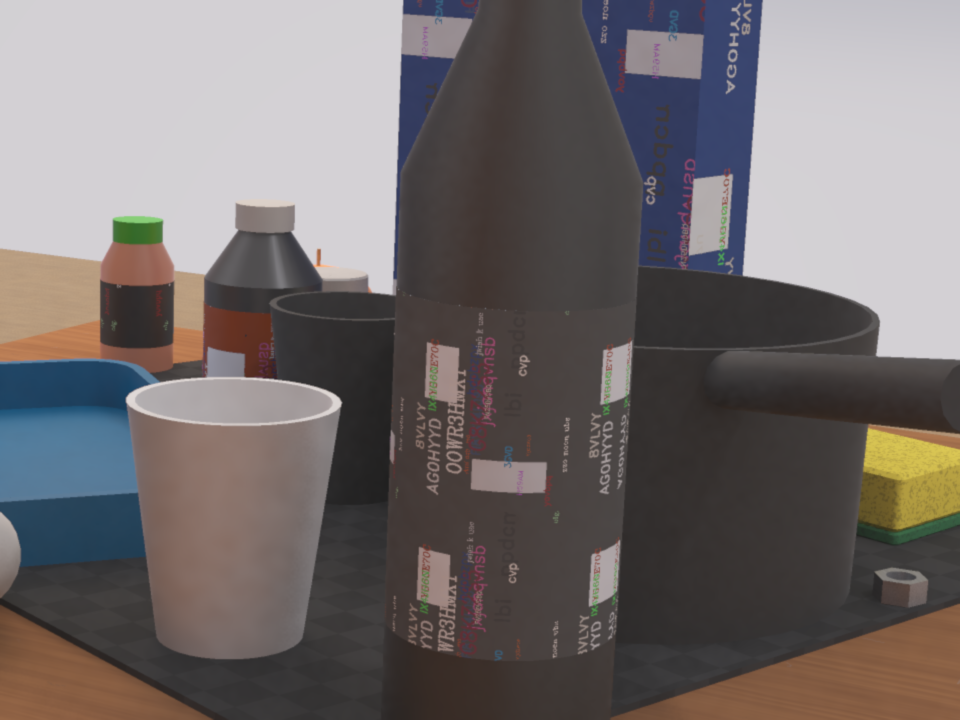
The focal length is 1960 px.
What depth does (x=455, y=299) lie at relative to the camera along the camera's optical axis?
23.13 inches

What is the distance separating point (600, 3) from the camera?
100.9 cm

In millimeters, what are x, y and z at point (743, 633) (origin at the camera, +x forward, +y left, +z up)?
(752, -101, -105)

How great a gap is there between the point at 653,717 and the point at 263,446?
0.17 metres

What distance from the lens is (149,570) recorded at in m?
0.72

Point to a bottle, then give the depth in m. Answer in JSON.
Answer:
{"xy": [137, 295], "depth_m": 1.159}

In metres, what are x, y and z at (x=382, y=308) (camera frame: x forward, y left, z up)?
(0.951, 0.047, 0.025)

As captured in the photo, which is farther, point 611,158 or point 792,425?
point 792,425

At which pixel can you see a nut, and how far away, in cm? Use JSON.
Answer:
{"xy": [900, 587], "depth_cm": 79.9}

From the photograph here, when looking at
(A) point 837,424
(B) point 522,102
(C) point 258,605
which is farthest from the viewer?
(A) point 837,424

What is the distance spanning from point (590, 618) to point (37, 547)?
286mm

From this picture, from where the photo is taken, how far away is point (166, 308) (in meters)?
1.17

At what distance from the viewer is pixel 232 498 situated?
68.7 centimetres

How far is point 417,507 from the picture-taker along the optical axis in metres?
0.61

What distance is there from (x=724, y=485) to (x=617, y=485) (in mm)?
127

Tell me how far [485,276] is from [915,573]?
313 millimetres

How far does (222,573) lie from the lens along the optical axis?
697mm

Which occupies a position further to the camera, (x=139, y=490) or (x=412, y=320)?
(x=139, y=490)

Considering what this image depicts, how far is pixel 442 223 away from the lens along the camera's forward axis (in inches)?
23.08
